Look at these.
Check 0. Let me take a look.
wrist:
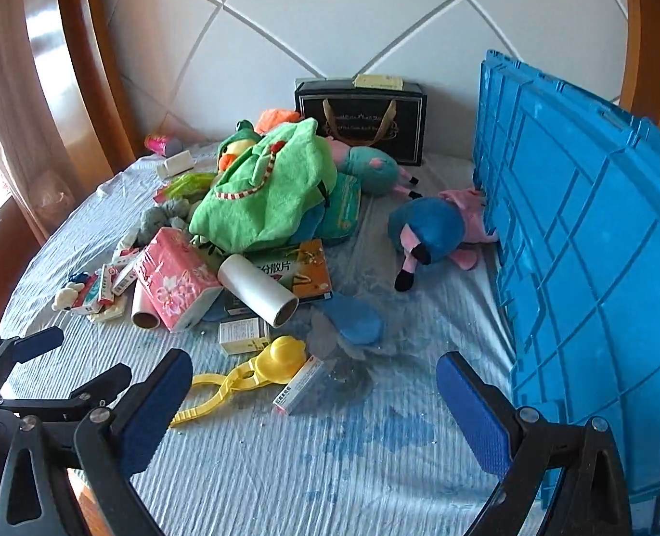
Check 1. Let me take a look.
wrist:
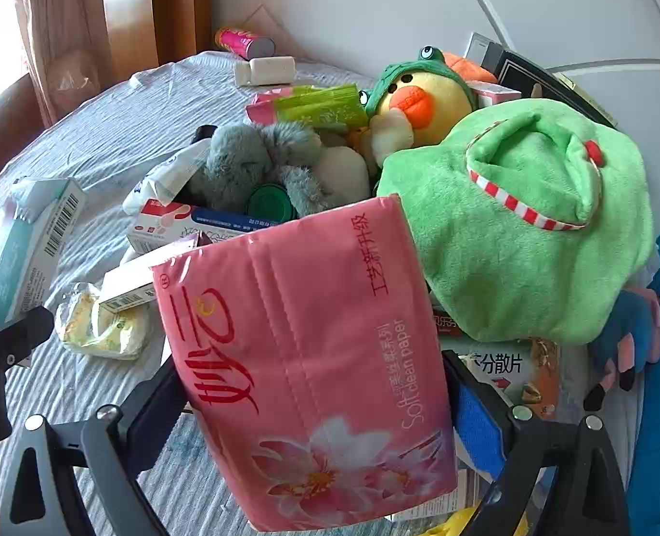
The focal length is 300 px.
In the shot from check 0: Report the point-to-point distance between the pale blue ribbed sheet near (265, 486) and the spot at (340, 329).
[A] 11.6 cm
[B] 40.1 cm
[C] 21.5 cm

C

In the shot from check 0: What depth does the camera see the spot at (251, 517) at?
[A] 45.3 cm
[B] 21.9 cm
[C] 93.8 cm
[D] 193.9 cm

B

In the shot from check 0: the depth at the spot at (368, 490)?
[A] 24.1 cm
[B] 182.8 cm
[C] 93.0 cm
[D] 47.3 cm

A

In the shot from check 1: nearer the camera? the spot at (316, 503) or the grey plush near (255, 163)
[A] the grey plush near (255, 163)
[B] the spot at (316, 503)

B

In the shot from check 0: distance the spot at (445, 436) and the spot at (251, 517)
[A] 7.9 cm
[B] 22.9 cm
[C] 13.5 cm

B

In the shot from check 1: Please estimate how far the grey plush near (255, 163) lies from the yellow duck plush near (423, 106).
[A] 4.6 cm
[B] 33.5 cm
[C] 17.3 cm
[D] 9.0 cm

C

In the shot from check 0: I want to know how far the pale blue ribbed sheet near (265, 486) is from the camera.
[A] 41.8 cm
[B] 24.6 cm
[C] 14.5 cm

B

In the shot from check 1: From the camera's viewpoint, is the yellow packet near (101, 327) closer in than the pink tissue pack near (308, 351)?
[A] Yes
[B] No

B

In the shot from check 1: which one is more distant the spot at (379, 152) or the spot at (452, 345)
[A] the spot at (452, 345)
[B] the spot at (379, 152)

B

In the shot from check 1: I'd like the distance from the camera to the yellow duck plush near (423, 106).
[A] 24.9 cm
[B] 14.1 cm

A

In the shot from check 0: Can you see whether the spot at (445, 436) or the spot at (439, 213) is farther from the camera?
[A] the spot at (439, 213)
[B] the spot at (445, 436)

A

